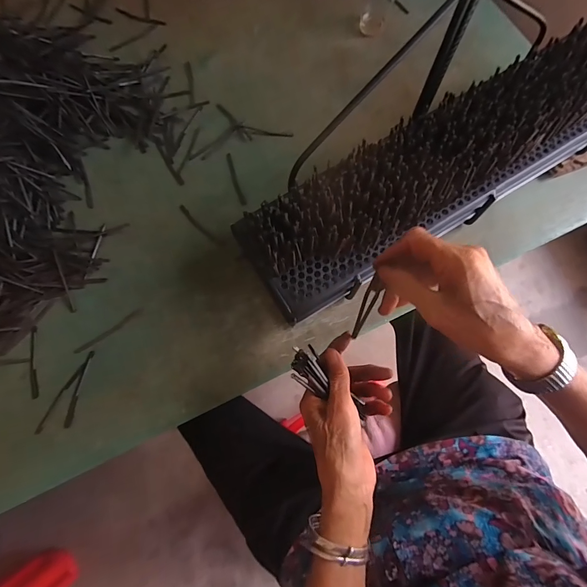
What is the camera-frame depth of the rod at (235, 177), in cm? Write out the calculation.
Edge pixels: (226, 154), (244, 206)
Actual size across the line of sight ≈ 8.8 cm
Apparent size = √((244 - 226)² + (206 - 154)²) = 55 px
Focal length ≈ 340 px
Distance = focal length × actual size / apparent size = 340 × 8.8 / 55 = 54.4 cm
